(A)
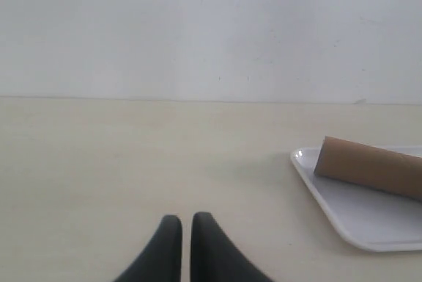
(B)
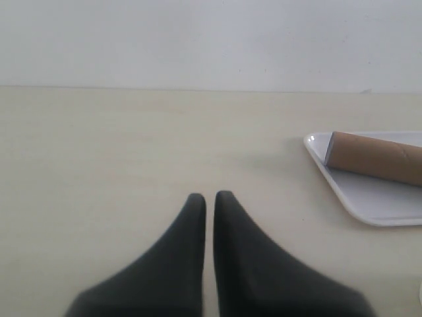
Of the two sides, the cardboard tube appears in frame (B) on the right.
